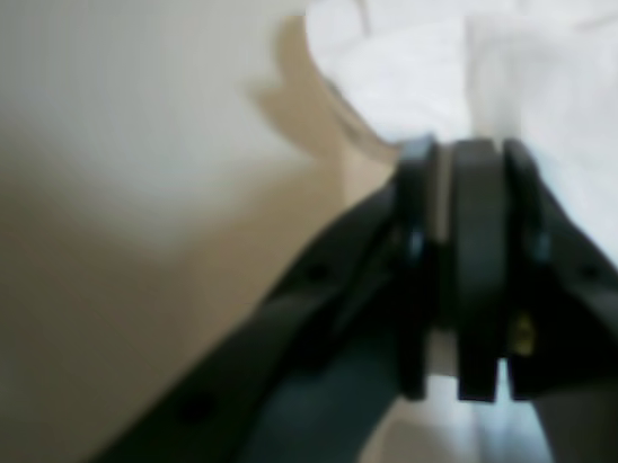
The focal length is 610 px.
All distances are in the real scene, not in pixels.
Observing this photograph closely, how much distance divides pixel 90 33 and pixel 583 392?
5.77 inches

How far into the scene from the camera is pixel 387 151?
0.140 metres

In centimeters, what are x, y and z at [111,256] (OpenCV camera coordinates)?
(-4.9, 0.6, 17.7)

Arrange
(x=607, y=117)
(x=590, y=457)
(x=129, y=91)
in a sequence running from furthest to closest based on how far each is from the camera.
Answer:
(x=129, y=91) > (x=607, y=117) > (x=590, y=457)

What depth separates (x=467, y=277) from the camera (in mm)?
94

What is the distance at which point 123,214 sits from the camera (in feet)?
0.563

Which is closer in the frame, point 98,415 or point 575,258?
point 575,258

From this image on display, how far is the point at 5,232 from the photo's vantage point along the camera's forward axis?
0.198 meters

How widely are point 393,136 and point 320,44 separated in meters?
0.029

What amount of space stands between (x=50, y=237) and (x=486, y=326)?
0.441 ft

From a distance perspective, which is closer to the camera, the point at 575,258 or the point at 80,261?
the point at 575,258

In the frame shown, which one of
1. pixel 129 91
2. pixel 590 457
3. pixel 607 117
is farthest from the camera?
pixel 129 91

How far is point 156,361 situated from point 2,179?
6.8 centimetres

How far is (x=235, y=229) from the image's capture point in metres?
0.155

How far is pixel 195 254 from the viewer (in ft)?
0.531

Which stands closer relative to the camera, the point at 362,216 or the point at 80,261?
the point at 362,216

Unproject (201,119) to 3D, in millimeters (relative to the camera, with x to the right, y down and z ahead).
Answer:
(-24, -27, 156)

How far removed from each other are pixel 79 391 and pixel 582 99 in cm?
15.5

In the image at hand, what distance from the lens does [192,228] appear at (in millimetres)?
161

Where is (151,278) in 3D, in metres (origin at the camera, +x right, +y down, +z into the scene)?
(-0.038, 0.012, 0.170)

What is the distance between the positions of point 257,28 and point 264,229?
4.7 centimetres

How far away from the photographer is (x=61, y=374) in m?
0.194

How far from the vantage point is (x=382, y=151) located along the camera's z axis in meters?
0.141
